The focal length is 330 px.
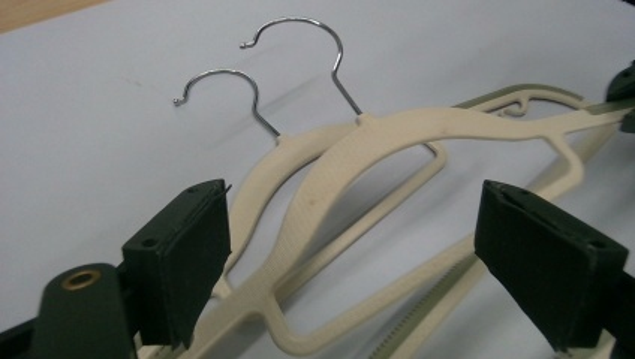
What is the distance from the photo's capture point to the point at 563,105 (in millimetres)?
244

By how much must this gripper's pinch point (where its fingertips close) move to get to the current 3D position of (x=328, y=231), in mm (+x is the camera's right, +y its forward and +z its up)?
(-4, 57, -20)

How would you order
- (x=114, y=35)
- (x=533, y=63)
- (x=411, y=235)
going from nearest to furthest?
(x=411, y=235) < (x=114, y=35) < (x=533, y=63)

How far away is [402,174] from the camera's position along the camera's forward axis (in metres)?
0.195

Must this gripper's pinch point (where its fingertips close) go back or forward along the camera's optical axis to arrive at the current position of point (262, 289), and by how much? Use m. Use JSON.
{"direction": "forward", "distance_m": 0.022}

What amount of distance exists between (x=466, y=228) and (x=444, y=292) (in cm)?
4.1

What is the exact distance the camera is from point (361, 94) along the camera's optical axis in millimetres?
228

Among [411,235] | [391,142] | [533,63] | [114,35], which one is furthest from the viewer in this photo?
[533,63]

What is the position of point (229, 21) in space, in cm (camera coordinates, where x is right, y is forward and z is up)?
(-7.0, 25.9, 12.6)

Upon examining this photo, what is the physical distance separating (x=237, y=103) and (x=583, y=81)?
27.4 cm

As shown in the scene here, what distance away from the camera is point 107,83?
0.211 m

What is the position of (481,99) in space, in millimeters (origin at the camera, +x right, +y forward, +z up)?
(119, 236, 59)

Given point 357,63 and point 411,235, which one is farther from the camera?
point 357,63

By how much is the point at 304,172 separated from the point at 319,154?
0.016m

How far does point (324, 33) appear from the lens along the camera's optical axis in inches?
10.32

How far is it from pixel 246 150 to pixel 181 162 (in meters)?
0.037

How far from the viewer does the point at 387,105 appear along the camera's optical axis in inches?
8.86

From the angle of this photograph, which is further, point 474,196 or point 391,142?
point 474,196

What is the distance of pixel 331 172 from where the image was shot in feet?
0.434

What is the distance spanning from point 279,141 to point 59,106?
136mm

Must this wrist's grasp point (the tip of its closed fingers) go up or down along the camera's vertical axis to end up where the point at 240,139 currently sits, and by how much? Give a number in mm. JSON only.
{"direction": "up", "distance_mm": 32}

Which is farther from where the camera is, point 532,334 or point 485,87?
point 485,87

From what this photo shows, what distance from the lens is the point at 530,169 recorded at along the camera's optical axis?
20.6 centimetres

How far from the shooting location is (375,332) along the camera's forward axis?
0.146 m

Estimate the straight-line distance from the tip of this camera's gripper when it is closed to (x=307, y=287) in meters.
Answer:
0.062

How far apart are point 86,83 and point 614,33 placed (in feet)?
1.461

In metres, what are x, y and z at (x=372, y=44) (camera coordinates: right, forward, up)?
(0.044, 0.261, 0.109)
